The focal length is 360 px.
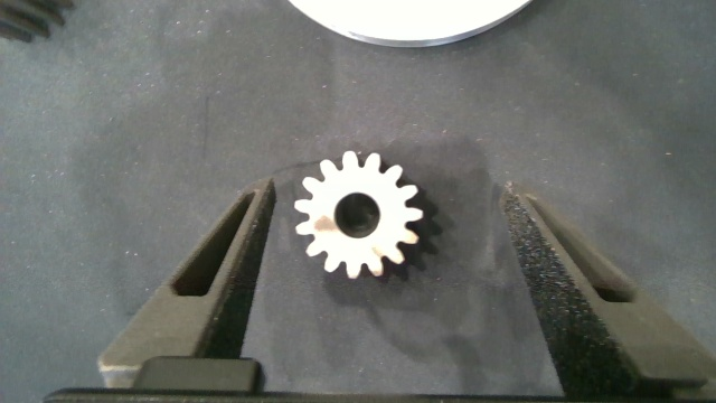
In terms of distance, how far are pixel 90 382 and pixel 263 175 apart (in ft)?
0.385

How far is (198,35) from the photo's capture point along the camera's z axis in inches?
5.54

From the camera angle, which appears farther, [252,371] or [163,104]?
[163,104]

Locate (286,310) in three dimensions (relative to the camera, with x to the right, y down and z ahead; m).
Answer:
(-0.029, 0.044, 0.147)

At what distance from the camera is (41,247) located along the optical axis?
0.493 feet

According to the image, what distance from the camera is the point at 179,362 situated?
2.42 inches

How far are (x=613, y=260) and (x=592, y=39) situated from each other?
0.275 feet

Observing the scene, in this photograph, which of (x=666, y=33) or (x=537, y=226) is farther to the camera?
(x=666, y=33)

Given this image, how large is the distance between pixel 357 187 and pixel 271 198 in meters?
0.029

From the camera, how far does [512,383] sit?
0.473 ft

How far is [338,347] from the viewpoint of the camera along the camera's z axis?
147 millimetres

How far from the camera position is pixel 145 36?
14.2 cm

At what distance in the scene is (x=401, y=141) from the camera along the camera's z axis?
139mm

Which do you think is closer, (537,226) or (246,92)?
(537,226)

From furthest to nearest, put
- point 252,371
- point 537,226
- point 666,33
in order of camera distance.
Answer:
point 666,33, point 537,226, point 252,371

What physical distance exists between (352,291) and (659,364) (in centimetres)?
9.9

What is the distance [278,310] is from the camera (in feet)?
0.483

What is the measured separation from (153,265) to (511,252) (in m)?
0.144

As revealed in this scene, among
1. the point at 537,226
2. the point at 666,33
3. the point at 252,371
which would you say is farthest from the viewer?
the point at 666,33

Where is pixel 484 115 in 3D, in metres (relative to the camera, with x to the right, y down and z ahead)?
(0.048, -0.032, 0.137)

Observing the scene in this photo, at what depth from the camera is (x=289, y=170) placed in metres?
0.142

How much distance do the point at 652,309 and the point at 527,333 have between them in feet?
0.247

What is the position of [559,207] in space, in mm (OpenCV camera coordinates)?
(77, 3, 138)
